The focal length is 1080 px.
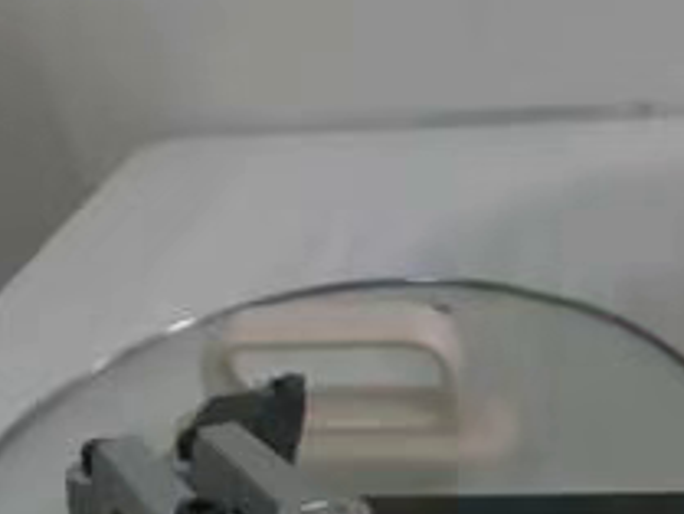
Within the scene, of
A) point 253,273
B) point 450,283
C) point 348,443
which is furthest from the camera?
point 253,273

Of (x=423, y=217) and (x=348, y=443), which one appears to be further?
(x=423, y=217)

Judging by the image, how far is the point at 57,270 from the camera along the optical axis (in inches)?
22.72

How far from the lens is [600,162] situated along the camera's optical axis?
2.019 feet

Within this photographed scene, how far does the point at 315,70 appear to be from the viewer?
703mm

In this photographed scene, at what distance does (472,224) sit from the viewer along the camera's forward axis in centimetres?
56.4

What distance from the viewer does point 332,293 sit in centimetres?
51.3

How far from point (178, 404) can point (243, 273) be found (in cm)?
11.3

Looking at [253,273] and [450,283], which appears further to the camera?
[253,273]

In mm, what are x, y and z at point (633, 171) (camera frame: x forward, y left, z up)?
(595, -166, 48)

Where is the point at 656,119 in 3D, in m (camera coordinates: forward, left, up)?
(0.662, -0.200, 0.087)

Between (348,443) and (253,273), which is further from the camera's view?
(253,273)

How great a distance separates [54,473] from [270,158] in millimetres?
302

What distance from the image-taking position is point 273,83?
712 millimetres

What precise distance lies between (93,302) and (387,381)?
22.4 centimetres

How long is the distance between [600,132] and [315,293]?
0.242m

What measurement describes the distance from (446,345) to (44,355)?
0.226 meters

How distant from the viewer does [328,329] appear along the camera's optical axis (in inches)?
13.88

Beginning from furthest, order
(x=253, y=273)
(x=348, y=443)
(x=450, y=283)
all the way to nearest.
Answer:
(x=253, y=273) → (x=450, y=283) → (x=348, y=443)

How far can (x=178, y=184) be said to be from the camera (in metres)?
0.659

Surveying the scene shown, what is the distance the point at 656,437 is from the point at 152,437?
0.189 m

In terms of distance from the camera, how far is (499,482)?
0.376m

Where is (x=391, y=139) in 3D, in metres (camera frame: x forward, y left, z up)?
(0.687, -0.033, 0.076)
